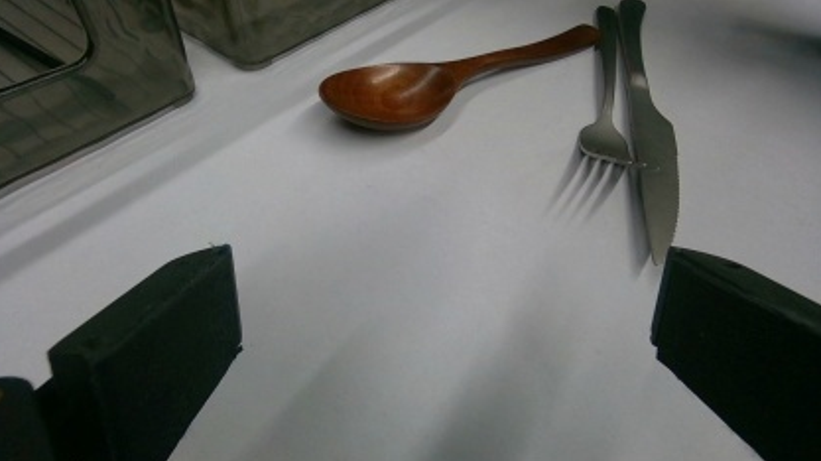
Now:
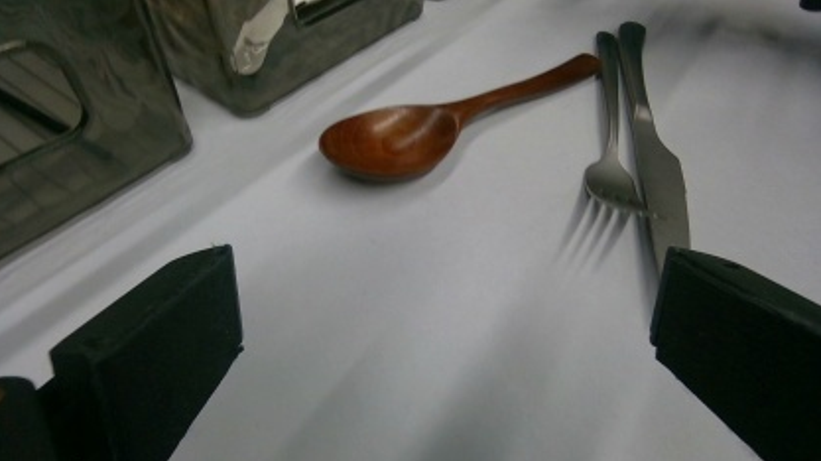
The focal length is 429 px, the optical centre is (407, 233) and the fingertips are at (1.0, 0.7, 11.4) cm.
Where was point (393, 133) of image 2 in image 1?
[391, 87]
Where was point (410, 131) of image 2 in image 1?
[408, 86]
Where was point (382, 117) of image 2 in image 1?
[381, 72]
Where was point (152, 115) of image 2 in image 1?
[155, 58]
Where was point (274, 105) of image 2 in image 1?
[276, 59]
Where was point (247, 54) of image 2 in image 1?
[251, 3]
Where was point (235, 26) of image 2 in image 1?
out of view
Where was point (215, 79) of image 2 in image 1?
[220, 33]
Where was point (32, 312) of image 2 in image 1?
[35, 236]
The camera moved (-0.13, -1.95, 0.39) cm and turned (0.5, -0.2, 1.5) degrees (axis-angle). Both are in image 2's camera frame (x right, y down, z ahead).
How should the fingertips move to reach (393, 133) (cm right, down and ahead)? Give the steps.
Match in image 1: (391, 87)
Lens distortion: small
Corrected for the turn = (391, 87) rotated by (-0.5, 0.2, -1.5) degrees = (389, 92)
Shift in y = 92 − 133 = -41 px
Pixels from centre = 92 − 233 = -141 px
Depth = (focal length × move down − pixels from centre × move ahead) / shift = (429 × (-1.95) − (-141) × 0.39) / (-41) = (-836.55 − (-54.99)) / (-41) = -781.56 / (-41) = 19.1 cm
Right of the camera = (x − centre x) × depth / focal length = (393 − 407) × 19.1 / 429 = -0.6 cm
Down from the camera = (y − centre y) × depth / focal length = (133 − 233) × 19.1 / 429 = -4.5 cm
Offset = (right, down, depth) − fingertips = (-0.6, -4.5, 19.1) − (1.0, 0.7, 11.4) = (-1.6, -5.2, 7.7) cm
Would closing now pinch that exact spot? no
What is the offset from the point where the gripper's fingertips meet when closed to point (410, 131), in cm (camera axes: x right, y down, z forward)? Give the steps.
Match in image 1: (408, 86)
Lens distortion: small
Corrected for the turn = (408, 86) rotated by (-0.5, 0.2, -1.5) degrees = (406, 90)
Shift in y = 90 − 131 = -41 px
Pixels from centre = 90 − 233 = -143 px
Depth = (focal length × move down − pixels from centre × move ahead) / shift = (429 × (-1.95) − (-143) × 0.39) / (-41) = (-836.55 − (-55.77)) / (-41) = -780.78 / (-41) = 19.0 cm
Right of the camera = (x − centre x) × depth / focal length = (410 − 407) × 19.0 / 429 = 0.1 cm
Down from the camera = (y − centre y) × depth / focal length = (131 − 233) × 19.0 / 429 = -4.5 cm
Offset = (right, down, depth) − fingertips = (0.1, -4.5, 19.0) − (1.0, 0.7, 11.4) = (-0.9, -5.2, 7.6) cm
Would closing now pinch that exact spot? no
